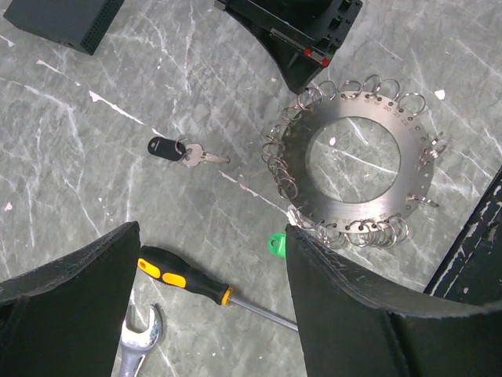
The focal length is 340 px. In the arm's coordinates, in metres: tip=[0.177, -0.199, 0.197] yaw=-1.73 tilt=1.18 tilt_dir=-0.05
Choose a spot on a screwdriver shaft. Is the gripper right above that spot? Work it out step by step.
Screwdriver shaft: pixel (234, 298)
Going straight down, the gripper lands at: (269, 262)
Error right in the picture ≈ -0.034 m
Error up in the picture ≈ -0.034 m
Picture right, in the arm's axes = (cos(yaw), sin(yaw)) = (cos(-1.73), sin(-1.73)) = (-0.159, -0.987)
Picture up, in the arm's axes = (-sin(yaw), cos(yaw)) = (0.987, -0.159)
Move = error right × picture right + error up × picture up = -0.034 × (-0.159, -0.987) + (-0.034) × (0.987, -0.159) = (-0.028, 0.039) m
New position = tip + move = (0.177, -0.199) + (-0.028, 0.039) = (0.149, -0.160) m
Distance to move = √((-0.028)² + 0.039²) = 0.048 m
Lined up (within 0.02 m)? 0.048 ≥ 0.02, so no
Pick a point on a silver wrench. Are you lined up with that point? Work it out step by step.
Silver wrench: pixel (136, 343)
Going straight down, the gripper lands at: (269, 262)
Error right in the picture ≈ -0.132 m
Error up in the picture ≈ -0.078 m
Picture right, in the arm's axes = (cos(yaw), sin(yaw)) = (cos(-1.73), sin(-1.73)) = (-0.159, -0.987)
Picture up, in the arm's axes = (-sin(yaw), cos(yaw)) = (0.987, -0.159)
Move = error right × picture right + error up × picture up = -0.132 × (-0.159, -0.987) + (-0.078) × (0.987, -0.159) = (-0.056, 0.143) m
New position = tip + move = (0.177, -0.199) + (-0.056, 0.143) = (0.121, -0.056) m
Distance to move = √((-0.056)² + 0.143²) = 0.154 m
Lined up (within 0.02 m)? 0.154 ≥ 0.02, so no
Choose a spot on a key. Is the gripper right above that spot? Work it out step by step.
Key: pixel (197, 156)
Going straight down, the gripper lands at: (269, 262)
Error right in the picture ≈ -0.074 m
Error up in the picture ≈ 0.113 m
Picture right, in the arm's axes = (cos(yaw), sin(yaw)) = (cos(-1.73), sin(-1.73)) = (-0.159, -0.987)
Picture up, in the arm's axes = (-sin(yaw), cos(yaw)) = (0.987, -0.159)
Move = error right × picture right + error up × picture up = -0.074 × (-0.159, -0.987) + 0.113 × (0.987, -0.159) = (0.123, 0.055) m
New position = tip + move = (0.177, -0.199) + (0.123, 0.055) = (0.300, -0.144) m
Distance to move = √(0.123² + 0.055²) = 0.135 m
Lined up (within 0.02 m)? 0.135 ≥ 0.02, so no
